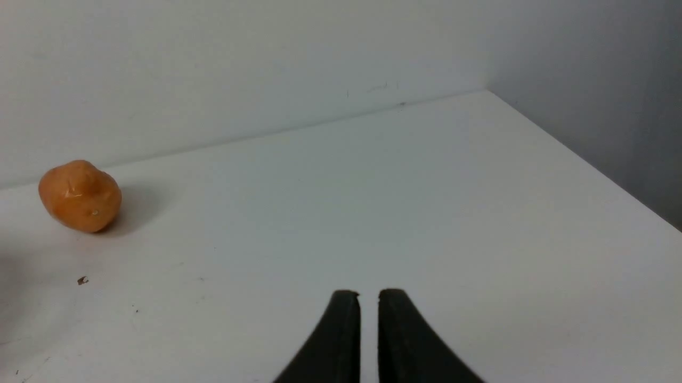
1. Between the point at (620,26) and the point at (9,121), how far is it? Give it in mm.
726 mm
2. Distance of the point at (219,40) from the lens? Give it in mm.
524 mm
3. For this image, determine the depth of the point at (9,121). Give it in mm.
527 mm
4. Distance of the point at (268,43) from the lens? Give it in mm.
537 mm
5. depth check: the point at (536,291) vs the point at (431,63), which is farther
the point at (431,63)
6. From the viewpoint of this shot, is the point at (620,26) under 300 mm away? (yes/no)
no
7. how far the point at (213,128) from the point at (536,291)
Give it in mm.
411 mm
